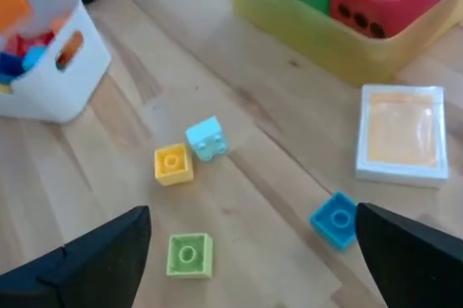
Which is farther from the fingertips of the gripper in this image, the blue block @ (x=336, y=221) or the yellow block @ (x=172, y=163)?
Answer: The yellow block.
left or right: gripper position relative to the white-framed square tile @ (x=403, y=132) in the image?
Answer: Left.
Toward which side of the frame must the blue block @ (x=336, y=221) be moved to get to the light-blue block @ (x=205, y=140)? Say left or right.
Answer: Left.
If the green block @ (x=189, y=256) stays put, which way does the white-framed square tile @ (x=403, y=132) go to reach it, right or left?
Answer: Left.
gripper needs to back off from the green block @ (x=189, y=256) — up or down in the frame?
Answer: Up.
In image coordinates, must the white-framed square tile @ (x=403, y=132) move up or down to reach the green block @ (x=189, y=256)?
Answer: Down.
